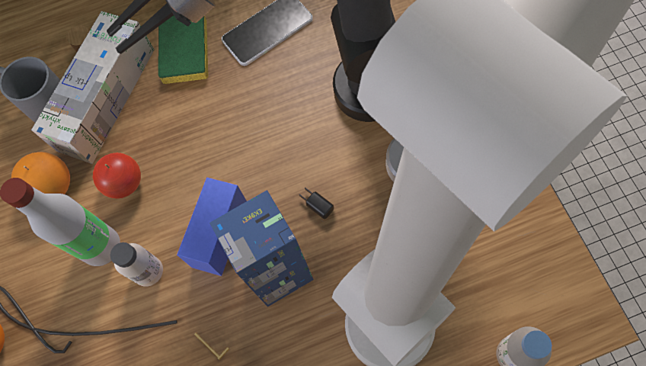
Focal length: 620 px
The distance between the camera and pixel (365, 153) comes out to 36 in.
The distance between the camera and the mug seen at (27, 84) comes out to 38 in.
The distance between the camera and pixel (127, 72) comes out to 38 in.
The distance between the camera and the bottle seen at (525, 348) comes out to 27 in.
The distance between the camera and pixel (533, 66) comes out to 11 in.
